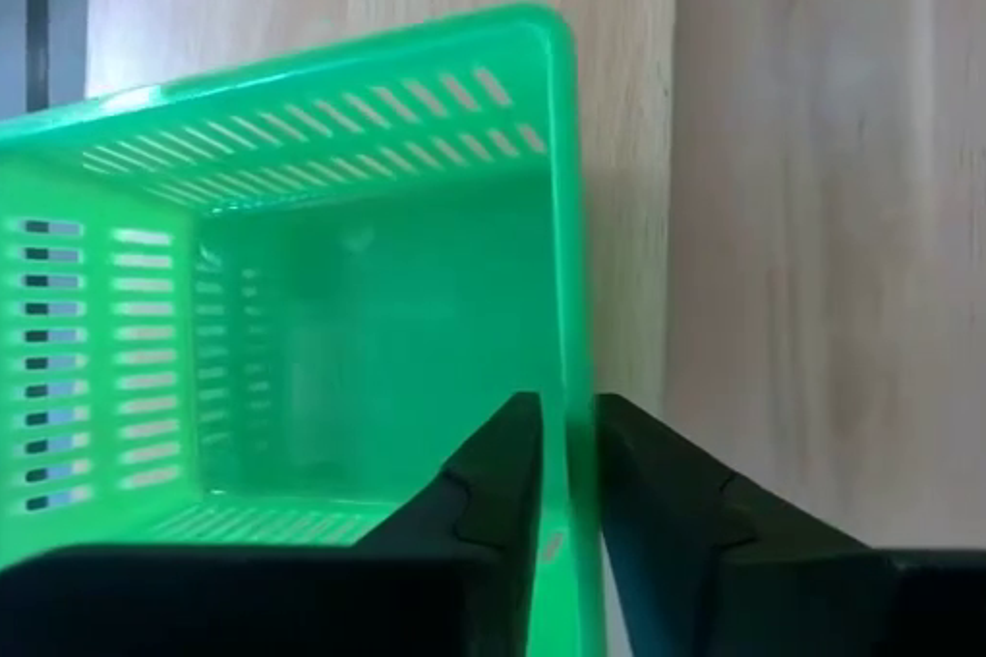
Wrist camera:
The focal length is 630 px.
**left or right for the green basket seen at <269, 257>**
left

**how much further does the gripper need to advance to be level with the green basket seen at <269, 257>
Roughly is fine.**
0.08 m

